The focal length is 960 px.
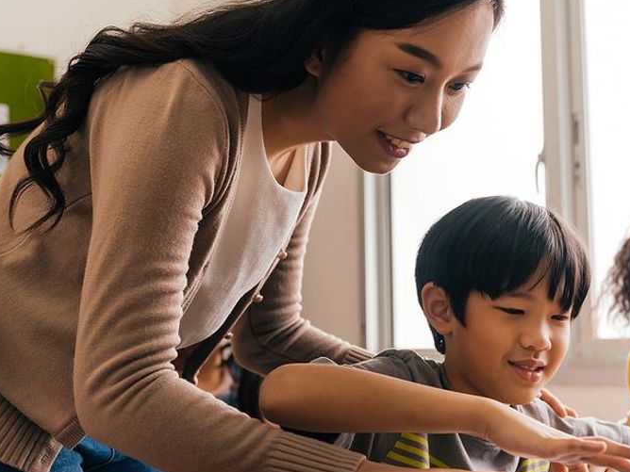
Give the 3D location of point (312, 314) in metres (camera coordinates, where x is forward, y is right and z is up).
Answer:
(3.57, -0.01, -0.29)

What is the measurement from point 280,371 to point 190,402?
21cm

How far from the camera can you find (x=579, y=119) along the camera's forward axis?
2.73 m

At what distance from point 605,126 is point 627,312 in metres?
0.85

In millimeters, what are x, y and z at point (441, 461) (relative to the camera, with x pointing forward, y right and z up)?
(1105, 147, -261)

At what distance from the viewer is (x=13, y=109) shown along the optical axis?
336 centimetres

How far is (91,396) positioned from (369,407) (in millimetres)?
247

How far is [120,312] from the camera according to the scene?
2.59 ft

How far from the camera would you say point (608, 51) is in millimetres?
2711

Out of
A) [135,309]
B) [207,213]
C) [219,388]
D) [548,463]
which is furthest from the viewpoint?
[219,388]

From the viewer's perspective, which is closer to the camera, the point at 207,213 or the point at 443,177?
the point at 207,213

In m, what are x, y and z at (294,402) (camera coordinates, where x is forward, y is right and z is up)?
(0.93, -0.02, -0.16)

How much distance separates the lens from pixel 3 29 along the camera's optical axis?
132 inches

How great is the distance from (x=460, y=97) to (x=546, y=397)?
1.39ft

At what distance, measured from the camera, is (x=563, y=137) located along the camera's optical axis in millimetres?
2738

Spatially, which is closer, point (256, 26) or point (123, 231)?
point (123, 231)

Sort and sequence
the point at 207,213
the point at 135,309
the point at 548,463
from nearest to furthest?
the point at 135,309, the point at 207,213, the point at 548,463

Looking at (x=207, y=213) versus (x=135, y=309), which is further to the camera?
(x=207, y=213)

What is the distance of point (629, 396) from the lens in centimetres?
240

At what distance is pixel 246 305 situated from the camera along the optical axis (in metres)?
1.18

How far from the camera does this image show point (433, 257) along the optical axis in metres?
1.25

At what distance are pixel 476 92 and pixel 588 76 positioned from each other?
19.1 inches

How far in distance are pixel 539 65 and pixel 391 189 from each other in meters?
0.75
